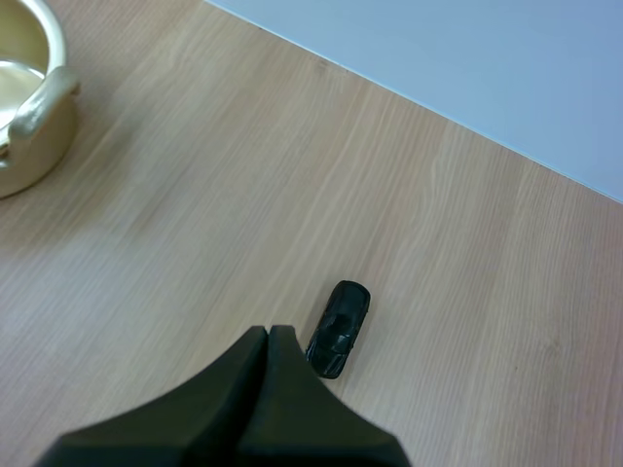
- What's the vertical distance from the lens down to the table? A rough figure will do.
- The lens's height over the table is 11 inches.
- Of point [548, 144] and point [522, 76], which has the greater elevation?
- Of point [548, 144] and point [522, 76], point [522, 76] is higher.
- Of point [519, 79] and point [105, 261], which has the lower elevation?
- Of point [519, 79] and point [105, 261], point [105, 261] is lower.
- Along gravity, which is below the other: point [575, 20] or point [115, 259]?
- Of point [575, 20] and point [115, 259], point [115, 259] is lower.
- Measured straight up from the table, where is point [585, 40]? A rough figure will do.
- Measured up from the table, point [585, 40] is at 5 inches.
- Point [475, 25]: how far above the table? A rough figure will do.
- Point [475, 25] is 4 inches above the table.
